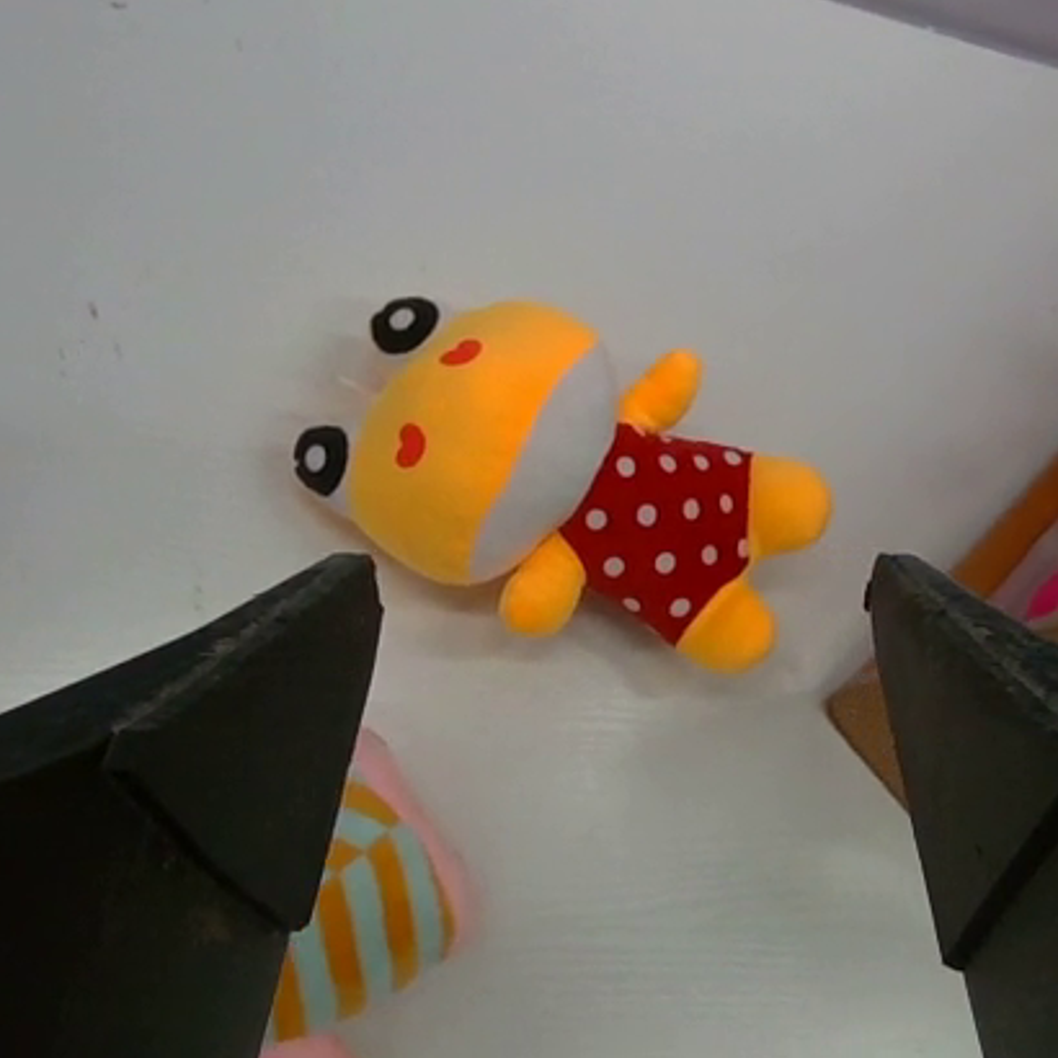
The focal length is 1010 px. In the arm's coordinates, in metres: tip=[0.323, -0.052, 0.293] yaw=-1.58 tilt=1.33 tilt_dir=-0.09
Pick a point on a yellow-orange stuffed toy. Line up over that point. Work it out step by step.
Yellow-orange stuffed toy: at (504, 458)
Spot straight below the gripper: (418, 782)
Offset right in the image ≈ 0.012 m
Offset up in the image ≈ 0.104 m
Image right, in the arm's axes = (cos(yaw), sin(yaw)) = (cos(-1.58), sin(-1.58)) = (-0.009, -1.000)
Image up, in the arm's axes = (-sin(yaw), cos(yaw)) = (1.000, -0.009)
Move = offset right × image right + offset up × image up = 0.012 × (-0.009, -1.000) + 0.104 × (1.000, -0.009) = (0.104, -0.013) m
Goal = tip + move = (0.323, -0.052) + (0.104, -0.013) = (0.427, -0.065) m
Length of the move = √(0.104² + (-0.013)²) = 0.105 m
Lined up already (within 0.02 m)? 0.105 ≥ 0.02, so no
